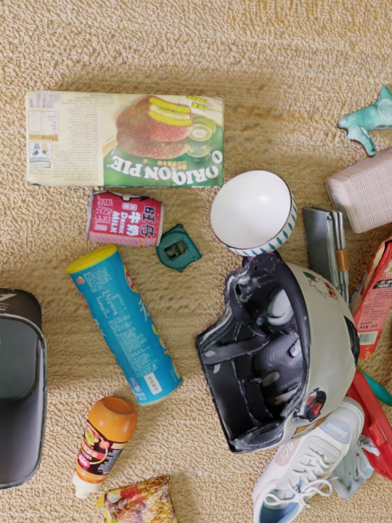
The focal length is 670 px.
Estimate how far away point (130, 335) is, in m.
0.85
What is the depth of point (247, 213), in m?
0.86
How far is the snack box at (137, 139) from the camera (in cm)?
83.4
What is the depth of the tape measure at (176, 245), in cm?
90.6
